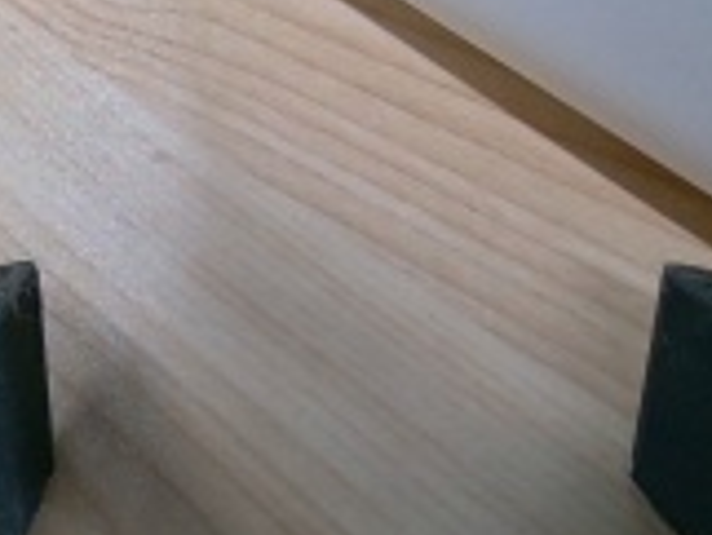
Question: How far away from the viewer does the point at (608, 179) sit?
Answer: The point at (608, 179) sits about 12.7 centimetres away.

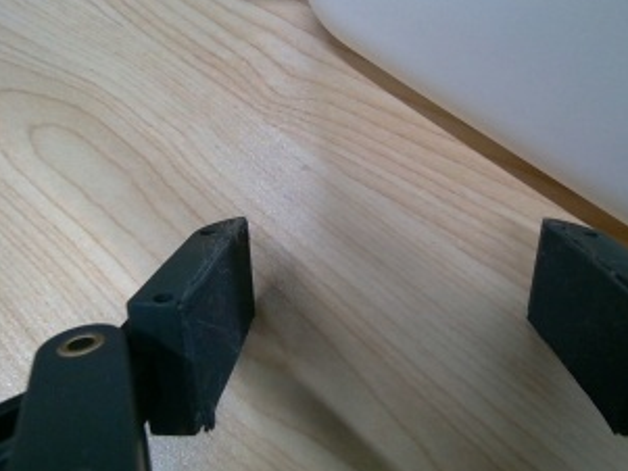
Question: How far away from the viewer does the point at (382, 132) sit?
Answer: The point at (382, 132) sits about 12.9 centimetres away.

